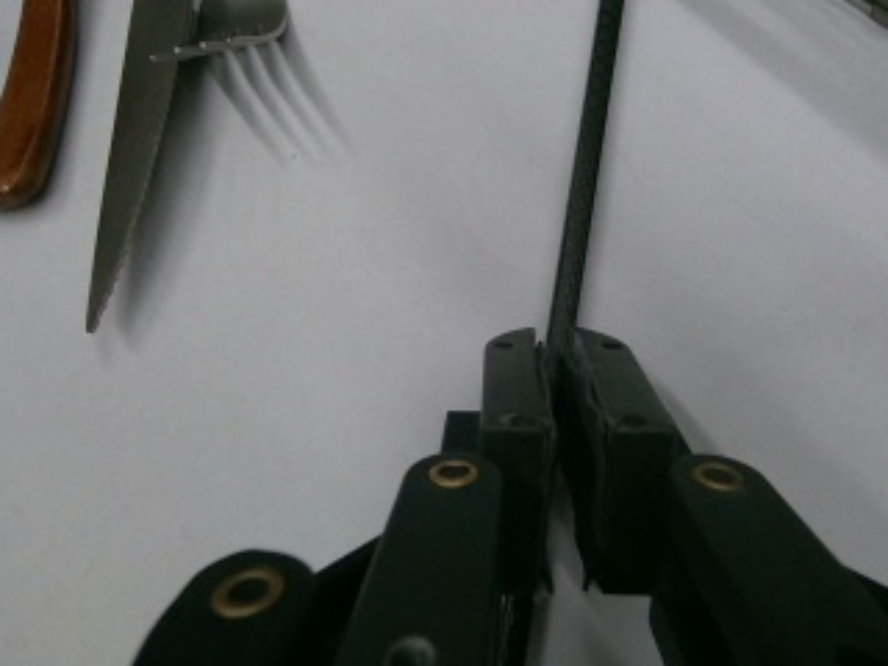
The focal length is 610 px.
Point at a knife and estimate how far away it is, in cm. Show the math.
Position in the image: (18, 145)
Edges: (2, 97), (62, 117)
Size in pixels = √((62 - 2)² + (117 - 97)²) = 63 px
Physical size ≈ 1.4 cm
Depth = focal length · physical size / size in pixels = 610 · 1.4 / 63 = 13.6 cm
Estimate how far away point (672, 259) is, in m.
0.123
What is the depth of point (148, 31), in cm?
14.7
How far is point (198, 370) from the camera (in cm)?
12.0
